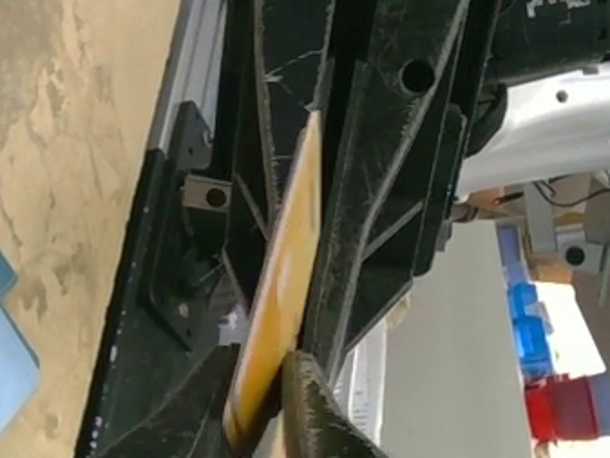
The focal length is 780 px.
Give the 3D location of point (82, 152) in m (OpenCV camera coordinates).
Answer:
(-0.134, -0.046, 0.467)

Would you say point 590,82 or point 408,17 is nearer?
point 408,17

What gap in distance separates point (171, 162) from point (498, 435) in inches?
93.58

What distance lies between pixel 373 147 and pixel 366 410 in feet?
2.239

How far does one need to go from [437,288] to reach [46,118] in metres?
2.725

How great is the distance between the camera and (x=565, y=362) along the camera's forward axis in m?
2.998

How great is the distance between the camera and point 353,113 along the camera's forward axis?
0.591 ft

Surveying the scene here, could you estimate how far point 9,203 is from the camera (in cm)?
38.9

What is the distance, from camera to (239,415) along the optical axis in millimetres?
118

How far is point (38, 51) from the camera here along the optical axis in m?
0.442

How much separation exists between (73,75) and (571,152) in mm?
303

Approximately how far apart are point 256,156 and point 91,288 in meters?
0.278

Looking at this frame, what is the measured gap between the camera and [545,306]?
10.201 ft

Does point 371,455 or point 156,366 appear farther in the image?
point 156,366

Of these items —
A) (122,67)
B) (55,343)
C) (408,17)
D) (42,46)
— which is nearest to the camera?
(408,17)

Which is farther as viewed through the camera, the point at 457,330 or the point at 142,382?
the point at 457,330

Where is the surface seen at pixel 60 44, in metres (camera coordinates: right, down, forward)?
(-0.146, -0.110, 0.464)

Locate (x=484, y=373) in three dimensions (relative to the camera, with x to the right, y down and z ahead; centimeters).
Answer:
(65.0, 52.6, 282.1)

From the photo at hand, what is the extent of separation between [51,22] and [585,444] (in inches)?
110.43

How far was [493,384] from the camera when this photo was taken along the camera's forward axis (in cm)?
278.9

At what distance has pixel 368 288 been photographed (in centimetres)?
20.5

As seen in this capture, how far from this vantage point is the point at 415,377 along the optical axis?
2874mm

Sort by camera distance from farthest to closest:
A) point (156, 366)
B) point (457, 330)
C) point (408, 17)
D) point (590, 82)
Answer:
point (457, 330), point (156, 366), point (590, 82), point (408, 17)
